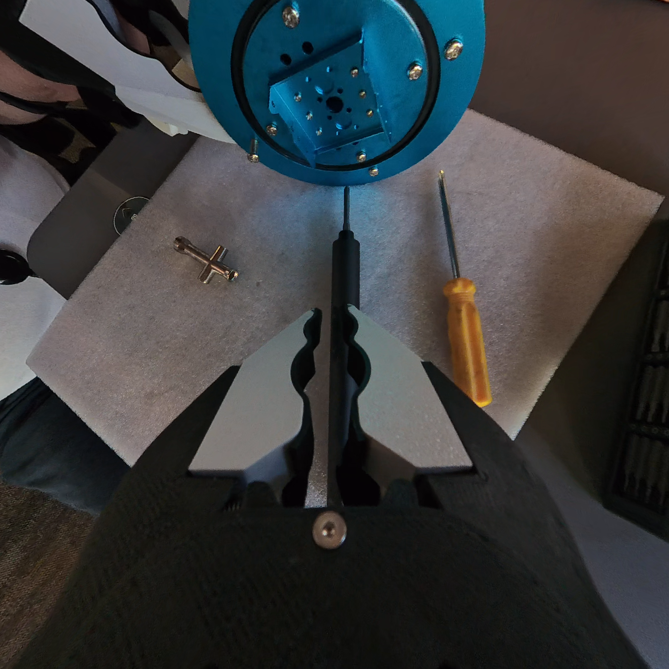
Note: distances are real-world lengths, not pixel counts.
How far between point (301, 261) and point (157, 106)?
4.13 inches

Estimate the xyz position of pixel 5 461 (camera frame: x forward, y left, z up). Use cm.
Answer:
(32.2, 37.7, -14.5)

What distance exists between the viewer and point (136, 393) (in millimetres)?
178

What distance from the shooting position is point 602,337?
0.157 m

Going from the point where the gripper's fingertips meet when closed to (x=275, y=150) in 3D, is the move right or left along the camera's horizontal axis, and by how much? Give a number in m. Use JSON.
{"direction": "left", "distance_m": 0.031}

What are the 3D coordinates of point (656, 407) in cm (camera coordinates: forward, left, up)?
(13.3, -15.3, -3.5)

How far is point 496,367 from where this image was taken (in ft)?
0.518

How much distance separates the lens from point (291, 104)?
127 millimetres

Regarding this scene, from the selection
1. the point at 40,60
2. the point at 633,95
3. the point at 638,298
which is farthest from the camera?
the point at 633,95

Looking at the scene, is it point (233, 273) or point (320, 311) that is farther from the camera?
point (233, 273)

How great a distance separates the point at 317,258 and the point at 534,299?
0.131m

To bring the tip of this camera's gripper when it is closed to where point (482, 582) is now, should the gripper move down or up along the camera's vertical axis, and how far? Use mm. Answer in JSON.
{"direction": "down", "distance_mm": 52}

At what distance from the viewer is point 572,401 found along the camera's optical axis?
15.4cm

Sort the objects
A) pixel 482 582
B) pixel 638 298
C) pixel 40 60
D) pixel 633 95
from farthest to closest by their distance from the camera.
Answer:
pixel 633 95 > pixel 638 298 > pixel 40 60 > pixel 482 582

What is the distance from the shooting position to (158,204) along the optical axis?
0.200 meters

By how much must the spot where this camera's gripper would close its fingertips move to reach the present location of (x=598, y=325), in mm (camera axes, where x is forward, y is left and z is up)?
(5, -151, -8)

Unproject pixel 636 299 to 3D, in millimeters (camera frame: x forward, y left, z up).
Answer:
(158, -171, 20)

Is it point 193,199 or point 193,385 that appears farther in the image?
point 193,199

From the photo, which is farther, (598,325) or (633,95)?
(633,95)

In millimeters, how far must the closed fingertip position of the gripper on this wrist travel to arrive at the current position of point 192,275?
103

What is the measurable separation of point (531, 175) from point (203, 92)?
0.188 m

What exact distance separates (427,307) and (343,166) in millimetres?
97

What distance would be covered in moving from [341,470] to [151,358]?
13.8 centimetres

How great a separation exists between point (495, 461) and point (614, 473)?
0.441ft

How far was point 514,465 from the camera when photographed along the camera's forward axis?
0.212 ft

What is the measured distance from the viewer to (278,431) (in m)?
0.073

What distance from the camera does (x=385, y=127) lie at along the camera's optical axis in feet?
0.438
